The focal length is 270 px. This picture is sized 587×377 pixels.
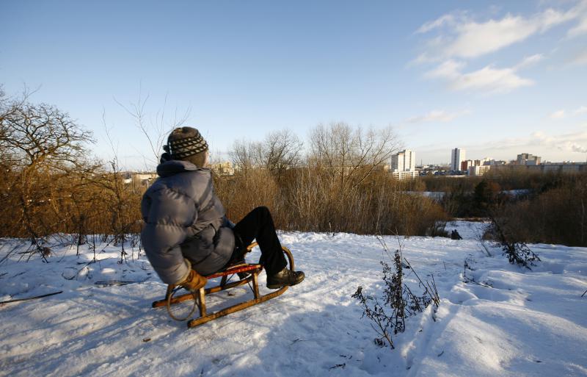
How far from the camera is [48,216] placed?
594 cm

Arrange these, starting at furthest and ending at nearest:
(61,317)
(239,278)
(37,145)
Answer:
1. (37,145)
2. (239,278)
3. (61,317)

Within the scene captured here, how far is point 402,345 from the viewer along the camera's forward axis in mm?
1966

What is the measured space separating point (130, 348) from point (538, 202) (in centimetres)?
2766

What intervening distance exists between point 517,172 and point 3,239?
70440mm

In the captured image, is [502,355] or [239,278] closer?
[502,355]

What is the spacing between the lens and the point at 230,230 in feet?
7.95

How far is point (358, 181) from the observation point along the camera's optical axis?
21.5 meters

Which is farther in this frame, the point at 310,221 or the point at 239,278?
the point at 310,221

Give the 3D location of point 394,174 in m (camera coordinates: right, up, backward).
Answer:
(9.10, 1.26, -24.25)

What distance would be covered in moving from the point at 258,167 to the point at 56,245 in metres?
11.6

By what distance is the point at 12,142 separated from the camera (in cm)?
786

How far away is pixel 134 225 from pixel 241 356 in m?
5.03

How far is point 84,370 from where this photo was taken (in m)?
1.80

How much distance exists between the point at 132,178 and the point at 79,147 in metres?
3.83

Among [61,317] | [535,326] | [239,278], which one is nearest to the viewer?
[535,326]

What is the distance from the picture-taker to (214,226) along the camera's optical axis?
2.31m

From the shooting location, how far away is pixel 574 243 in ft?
54.9

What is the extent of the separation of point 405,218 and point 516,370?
1339 centimetres

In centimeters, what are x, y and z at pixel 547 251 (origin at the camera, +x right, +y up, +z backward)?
(512, -127, -542)

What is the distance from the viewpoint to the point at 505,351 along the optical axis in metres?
1.77

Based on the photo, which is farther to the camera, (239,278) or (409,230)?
(409,230)

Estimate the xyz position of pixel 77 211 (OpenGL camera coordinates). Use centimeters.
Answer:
(-531, -56, -661)
